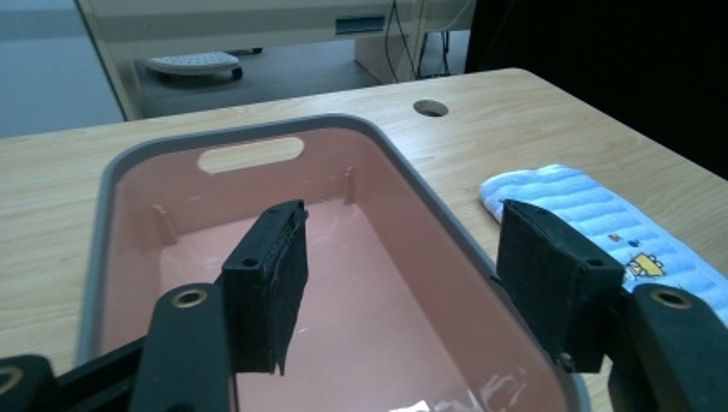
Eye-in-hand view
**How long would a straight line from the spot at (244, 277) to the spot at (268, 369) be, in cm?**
Estimated: 2.0 centimeters.

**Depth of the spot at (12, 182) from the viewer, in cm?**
I'd say 34.9 centimeters.

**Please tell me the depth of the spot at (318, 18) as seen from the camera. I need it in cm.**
Its depth is about 136.5 centimeters.

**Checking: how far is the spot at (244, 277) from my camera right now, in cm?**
The spot at (244, 277) sits about 6.9 centimeters away.

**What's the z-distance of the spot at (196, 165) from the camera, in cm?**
Somewhere near 28.5 centimeters.

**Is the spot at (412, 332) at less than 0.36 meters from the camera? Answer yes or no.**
Yes.

